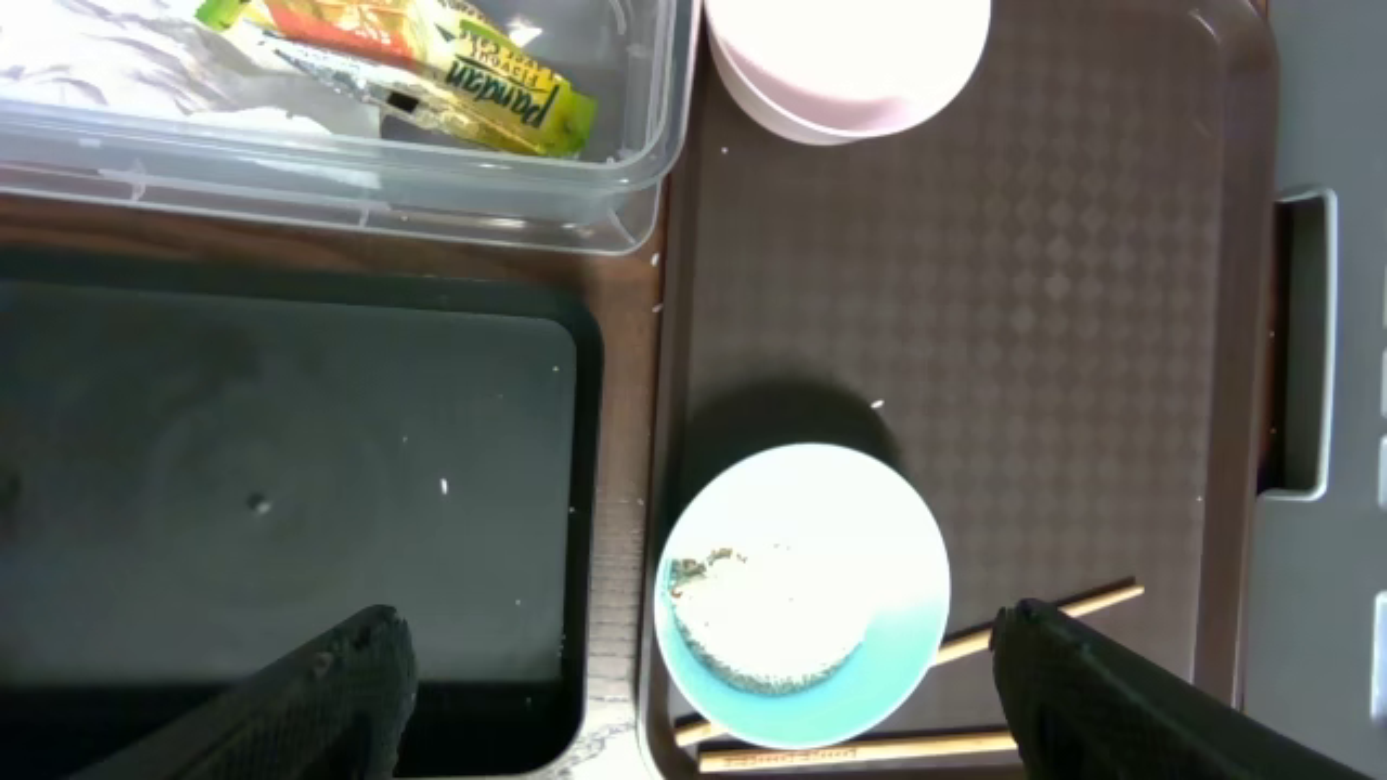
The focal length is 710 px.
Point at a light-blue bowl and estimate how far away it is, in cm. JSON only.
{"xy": [811, 495], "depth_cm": 30.7}
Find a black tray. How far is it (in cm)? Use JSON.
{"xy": [369, 386], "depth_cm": 29.1}
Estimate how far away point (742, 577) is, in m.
0.306
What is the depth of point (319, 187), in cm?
26.7
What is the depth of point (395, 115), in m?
0.271
